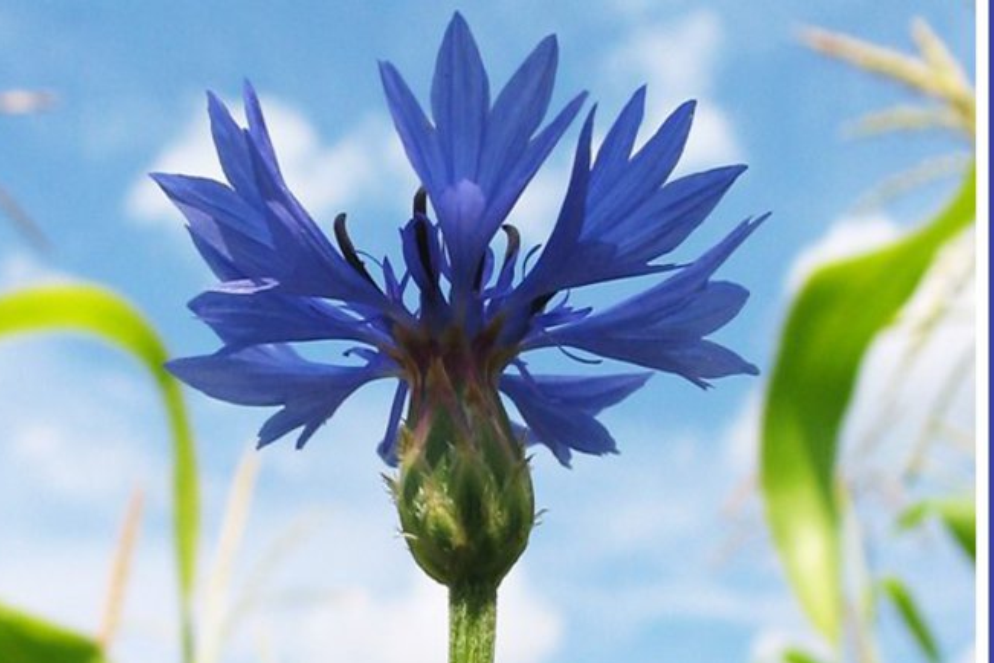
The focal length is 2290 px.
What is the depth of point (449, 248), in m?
0.162
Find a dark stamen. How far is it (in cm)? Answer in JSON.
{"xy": [350, 249], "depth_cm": 16.4}
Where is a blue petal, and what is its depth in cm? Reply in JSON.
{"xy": [475, 142], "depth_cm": 15.6}
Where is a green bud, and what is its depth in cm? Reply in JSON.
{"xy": [461, 481], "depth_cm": 15.5}
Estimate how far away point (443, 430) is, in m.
0.161
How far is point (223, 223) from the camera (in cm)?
15.1
